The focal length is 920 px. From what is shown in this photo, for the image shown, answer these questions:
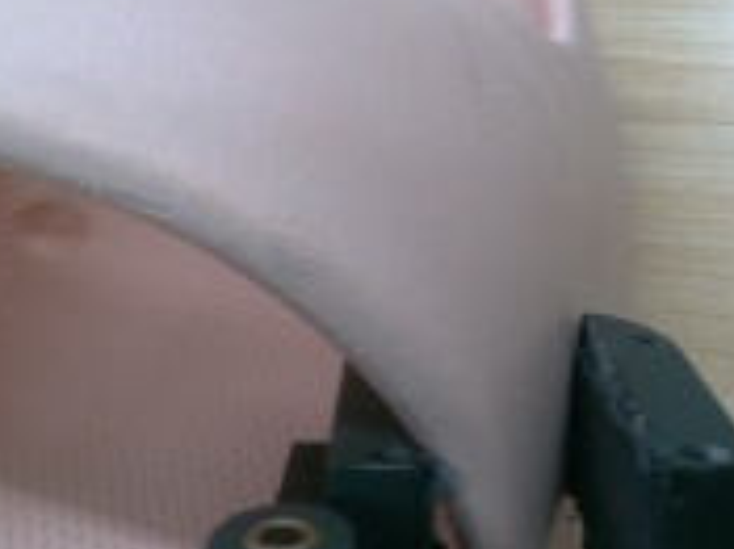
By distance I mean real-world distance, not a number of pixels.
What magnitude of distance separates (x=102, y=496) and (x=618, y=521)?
3.25 inches

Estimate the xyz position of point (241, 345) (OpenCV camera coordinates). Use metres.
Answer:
(-0.021, 0.012, 0.154)

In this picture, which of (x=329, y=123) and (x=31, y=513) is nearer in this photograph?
(x=329, y=123)

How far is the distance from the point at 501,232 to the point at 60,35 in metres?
0.044

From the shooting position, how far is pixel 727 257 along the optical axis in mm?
147

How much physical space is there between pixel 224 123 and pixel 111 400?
0.080 m

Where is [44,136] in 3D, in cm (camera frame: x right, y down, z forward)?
(-2.5, -1.0, 7.3)

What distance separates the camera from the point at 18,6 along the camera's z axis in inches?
3.33

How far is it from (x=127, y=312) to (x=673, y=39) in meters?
0.114

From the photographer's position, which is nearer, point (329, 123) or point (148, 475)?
point (329, 123)

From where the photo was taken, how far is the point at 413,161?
0.087 metres

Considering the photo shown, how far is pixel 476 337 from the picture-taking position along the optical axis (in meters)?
0.082

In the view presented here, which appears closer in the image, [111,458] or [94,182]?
[94,182]

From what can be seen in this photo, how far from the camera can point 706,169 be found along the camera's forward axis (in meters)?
0.158

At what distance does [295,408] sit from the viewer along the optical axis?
14.3 cm

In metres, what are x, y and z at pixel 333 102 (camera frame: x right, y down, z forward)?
(-0.003, -0.016, 0.086)

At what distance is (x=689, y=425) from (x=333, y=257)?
32 mm

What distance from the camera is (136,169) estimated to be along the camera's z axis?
7.2cm

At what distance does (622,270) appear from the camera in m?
0.143

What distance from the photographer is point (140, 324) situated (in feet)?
0.513

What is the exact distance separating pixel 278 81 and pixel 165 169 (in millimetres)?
17
